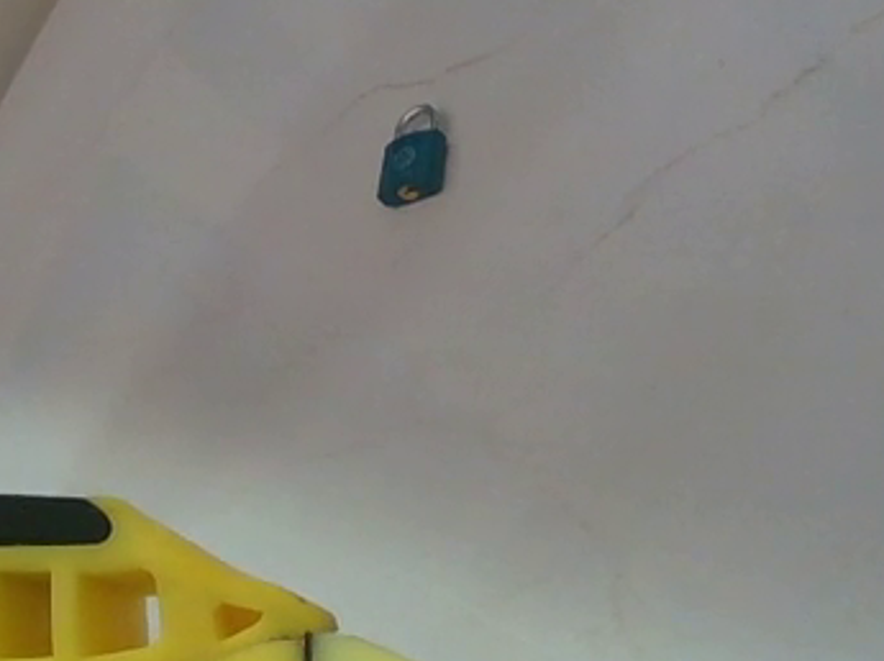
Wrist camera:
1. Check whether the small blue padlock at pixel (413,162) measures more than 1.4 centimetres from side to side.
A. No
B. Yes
B
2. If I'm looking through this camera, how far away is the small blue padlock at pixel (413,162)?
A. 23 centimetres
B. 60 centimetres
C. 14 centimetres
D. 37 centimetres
D
